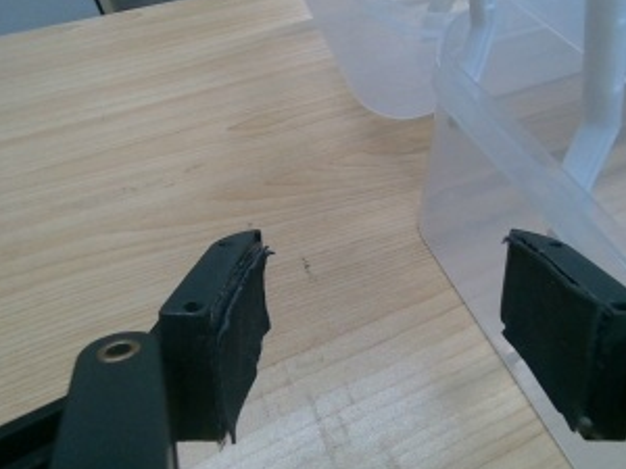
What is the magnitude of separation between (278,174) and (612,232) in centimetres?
19.1

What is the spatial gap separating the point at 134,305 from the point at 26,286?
59mm

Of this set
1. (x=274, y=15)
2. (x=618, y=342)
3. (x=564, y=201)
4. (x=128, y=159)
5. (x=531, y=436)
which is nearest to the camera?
(x=618, y=342)

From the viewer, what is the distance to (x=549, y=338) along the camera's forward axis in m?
0.083

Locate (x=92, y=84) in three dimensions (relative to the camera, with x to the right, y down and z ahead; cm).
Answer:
(-15.7, -10.8, 33.3)

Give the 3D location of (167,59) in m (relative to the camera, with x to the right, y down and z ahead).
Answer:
(-0.109, -0.132, 0.347)

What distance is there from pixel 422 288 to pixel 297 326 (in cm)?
6.4

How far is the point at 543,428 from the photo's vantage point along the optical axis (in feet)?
0.593

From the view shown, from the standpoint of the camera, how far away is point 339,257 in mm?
236

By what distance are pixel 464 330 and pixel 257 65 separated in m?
0.241

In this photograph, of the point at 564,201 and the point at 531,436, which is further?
the point at 531,436

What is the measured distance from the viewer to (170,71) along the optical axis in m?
0.338

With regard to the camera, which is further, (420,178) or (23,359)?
(420,178)

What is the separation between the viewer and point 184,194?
266mm

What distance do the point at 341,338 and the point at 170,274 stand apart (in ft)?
0.308

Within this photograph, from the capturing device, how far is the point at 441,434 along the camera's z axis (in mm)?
182

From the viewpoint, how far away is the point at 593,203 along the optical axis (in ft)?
0.388

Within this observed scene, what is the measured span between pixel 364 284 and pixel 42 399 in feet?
0.497

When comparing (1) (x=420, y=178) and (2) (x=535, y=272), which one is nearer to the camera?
(2) (x=535, y=272)

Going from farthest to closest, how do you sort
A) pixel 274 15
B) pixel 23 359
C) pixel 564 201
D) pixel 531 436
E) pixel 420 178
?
1. pixel 274 15
2. pixel 420 178
3. pixel 23 359
4. pixel 531 436
5. pixel 564 201

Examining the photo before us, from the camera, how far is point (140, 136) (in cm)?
29.8

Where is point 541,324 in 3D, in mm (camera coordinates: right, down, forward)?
(45, 17, 85)

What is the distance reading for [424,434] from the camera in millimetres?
183
